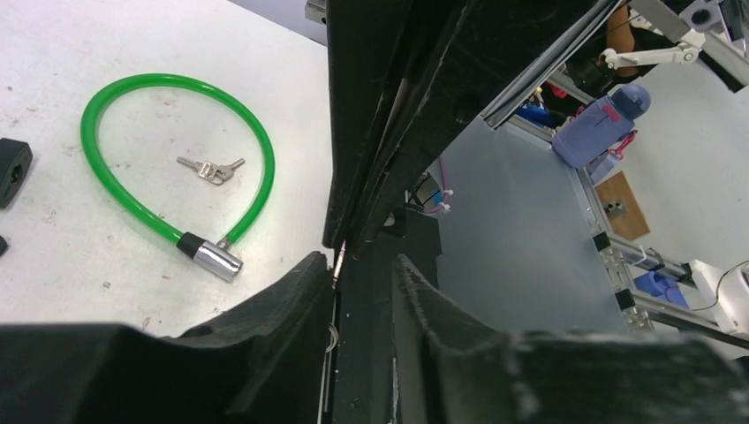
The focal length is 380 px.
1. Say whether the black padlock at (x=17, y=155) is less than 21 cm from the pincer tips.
no
